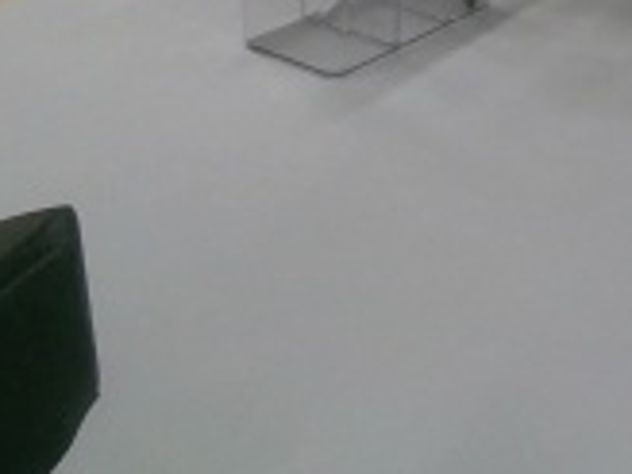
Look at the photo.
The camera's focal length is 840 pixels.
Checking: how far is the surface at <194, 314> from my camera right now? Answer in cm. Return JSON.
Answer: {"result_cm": 23.8}
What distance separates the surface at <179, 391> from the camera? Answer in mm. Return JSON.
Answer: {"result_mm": 215}
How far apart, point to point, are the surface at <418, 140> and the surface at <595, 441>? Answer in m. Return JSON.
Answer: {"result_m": 0.149}
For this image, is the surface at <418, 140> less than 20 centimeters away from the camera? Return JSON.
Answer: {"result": false}
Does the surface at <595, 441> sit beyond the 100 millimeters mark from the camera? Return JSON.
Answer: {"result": true}
